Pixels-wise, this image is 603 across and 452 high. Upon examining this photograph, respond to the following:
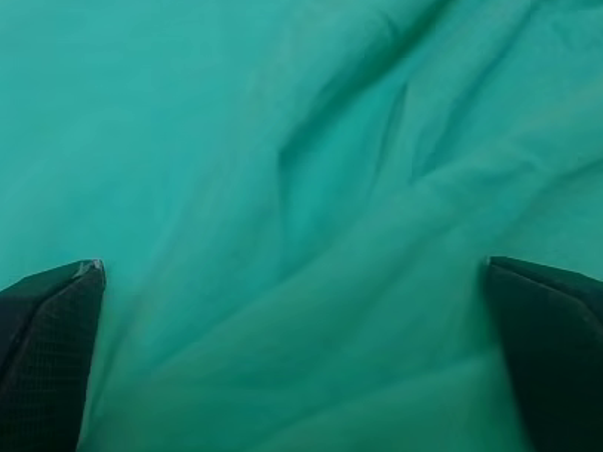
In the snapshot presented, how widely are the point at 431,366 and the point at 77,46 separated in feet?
0.369

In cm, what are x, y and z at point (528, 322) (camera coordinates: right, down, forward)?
(3.3, 1.4, 8.8)

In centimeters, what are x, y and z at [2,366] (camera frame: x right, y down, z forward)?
(-3.4, 1.6, 6.2)

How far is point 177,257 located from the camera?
0.096 m

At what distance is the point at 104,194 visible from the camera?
0.112 meters

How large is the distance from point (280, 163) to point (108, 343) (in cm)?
4.4

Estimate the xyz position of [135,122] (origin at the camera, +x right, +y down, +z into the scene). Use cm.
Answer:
(-3.6, -2.3, 12.4)

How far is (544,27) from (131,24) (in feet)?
0.337

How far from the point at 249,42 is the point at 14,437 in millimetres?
103

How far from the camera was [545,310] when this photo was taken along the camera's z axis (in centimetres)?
8.5

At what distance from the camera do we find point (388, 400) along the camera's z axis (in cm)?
8.7

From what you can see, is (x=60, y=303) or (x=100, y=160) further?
(x=100, y=160)

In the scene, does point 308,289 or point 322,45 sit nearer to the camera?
point 308,289

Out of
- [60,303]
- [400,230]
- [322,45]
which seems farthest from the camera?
[322,45]

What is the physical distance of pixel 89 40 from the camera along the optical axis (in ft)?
0.468

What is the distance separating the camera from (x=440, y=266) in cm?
10.1

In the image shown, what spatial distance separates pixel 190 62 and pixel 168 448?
92mm

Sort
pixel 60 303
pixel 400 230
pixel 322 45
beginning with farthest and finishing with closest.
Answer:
pixel 322 45 → pixel 400 230 → pixel 60 303

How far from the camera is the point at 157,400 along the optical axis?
0.081m

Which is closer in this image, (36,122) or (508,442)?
(508,442)

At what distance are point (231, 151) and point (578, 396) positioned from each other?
6.8 centimetres

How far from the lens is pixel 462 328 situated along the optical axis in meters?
0.098

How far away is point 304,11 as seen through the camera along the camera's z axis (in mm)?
137
